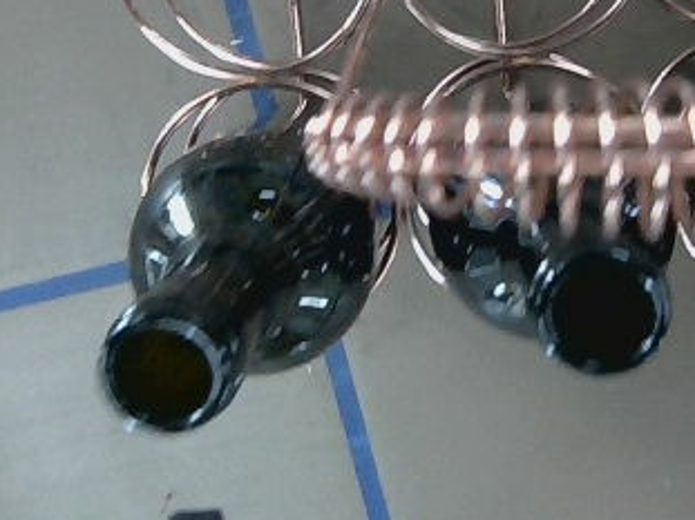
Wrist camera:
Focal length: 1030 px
Tell me how far it is between the spot at pixel (517, 34) and the spot at pixel (506, 197). (Unit: m) Answer: 0.31 metres
Find the distance between the spot at pixel (676, 304) and the spot at pixel (311, 353). (Unit: m) Answer: 0.22 metres
How far off is the spot at pixel (506, 197) from whoever took this picture (m)? Answer: 0.14 metres
What's the z-distance of the spot at pixel (311, 353) from the camera (m)? Answer: 0.30 metres
the depth at the spot at pixel (517, 34) (m)? Answer: 0.43 metres
What's the depth of the spot at pixel (463, 351) in this frame (m)? Answer: 0.47 metres
What is the true 3D distance from the spot at pixel (452, 494) to the spot at pixel (463, 351) (m)? Answer: 0.07 metres
